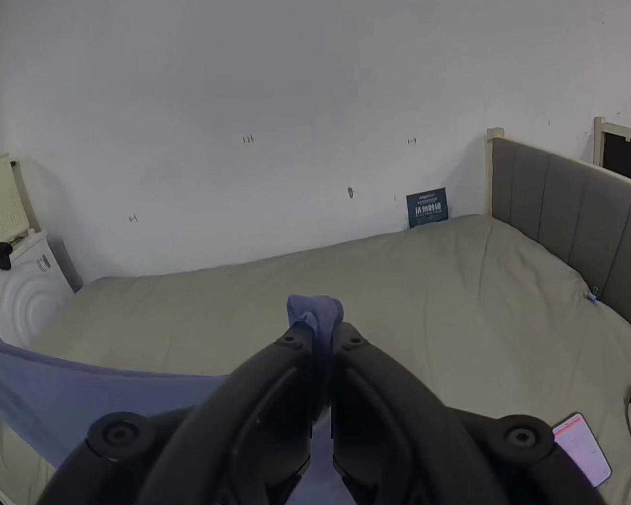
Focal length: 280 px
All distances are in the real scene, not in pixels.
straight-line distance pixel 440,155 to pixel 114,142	135.4 centimetres
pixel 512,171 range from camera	76.5 centimetres
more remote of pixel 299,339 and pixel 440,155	pixel 440,155
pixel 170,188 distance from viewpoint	101.2 centimetres
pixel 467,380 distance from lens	46.3 centimetres
